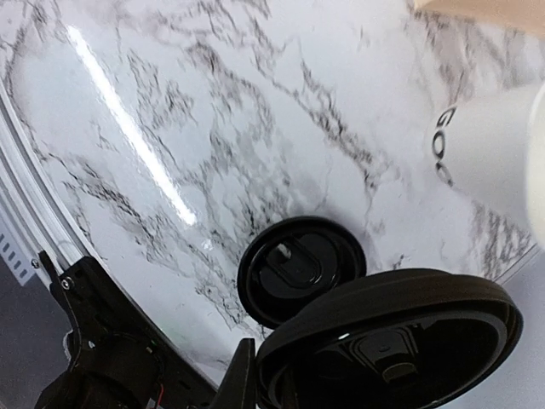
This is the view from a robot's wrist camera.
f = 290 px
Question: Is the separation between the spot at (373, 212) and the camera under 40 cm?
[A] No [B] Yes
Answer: [B]

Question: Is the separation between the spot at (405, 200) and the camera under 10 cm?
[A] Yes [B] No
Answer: [B]

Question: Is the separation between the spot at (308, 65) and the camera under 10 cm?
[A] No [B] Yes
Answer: [A]

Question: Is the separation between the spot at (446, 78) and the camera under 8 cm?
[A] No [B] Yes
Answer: [A]

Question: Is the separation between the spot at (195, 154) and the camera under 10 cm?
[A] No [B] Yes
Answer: [A]

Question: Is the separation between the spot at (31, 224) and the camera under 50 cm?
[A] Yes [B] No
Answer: [A]

